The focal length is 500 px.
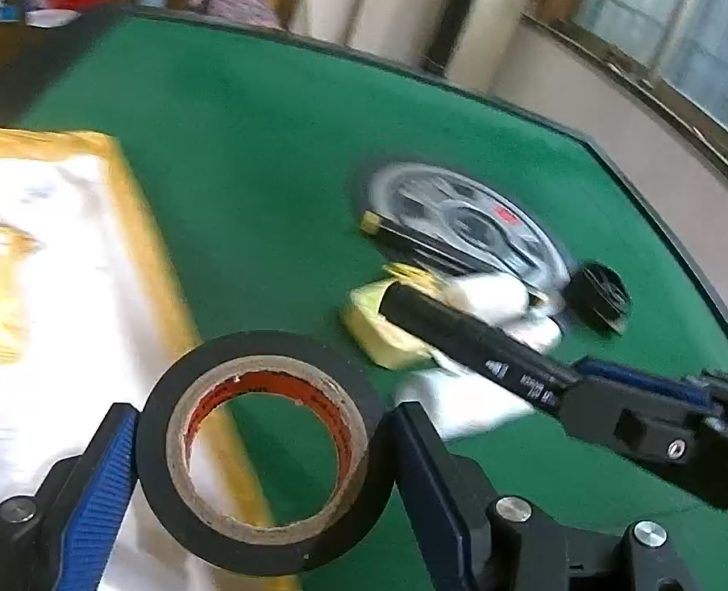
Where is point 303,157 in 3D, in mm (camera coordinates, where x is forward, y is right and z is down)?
(396, -47, -113)

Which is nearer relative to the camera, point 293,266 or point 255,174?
point 293,266

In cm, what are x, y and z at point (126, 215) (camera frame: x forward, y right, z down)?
(23.9, -12.4, -4.3)

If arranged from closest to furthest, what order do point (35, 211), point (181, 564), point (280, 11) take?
point (181, 564)
point (35, 211)
point (280, 11)

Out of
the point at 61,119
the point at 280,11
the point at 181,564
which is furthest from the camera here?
the point at 280,11

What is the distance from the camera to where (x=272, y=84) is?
49.1cm

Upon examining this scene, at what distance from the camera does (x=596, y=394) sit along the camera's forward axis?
5.08 inches

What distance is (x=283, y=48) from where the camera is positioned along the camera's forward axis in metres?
0.600

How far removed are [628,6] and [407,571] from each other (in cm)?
214.5

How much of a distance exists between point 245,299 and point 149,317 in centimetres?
6.4

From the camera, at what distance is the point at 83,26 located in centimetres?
47.6

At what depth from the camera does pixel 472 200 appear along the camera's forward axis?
1.475 ft

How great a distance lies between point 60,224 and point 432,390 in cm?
21.3

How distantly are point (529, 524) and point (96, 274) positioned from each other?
22.2 centimetres

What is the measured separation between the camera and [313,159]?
398mm

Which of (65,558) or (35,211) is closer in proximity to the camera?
(65,558)

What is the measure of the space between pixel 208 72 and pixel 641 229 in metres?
0.586

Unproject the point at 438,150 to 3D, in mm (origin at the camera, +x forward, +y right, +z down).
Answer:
(503, 81, -149)

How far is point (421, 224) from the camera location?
382 mm

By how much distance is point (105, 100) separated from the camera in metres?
0.363

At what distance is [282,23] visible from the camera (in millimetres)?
1864

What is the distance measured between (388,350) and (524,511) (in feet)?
0.589

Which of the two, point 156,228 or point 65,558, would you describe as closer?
point 65,558
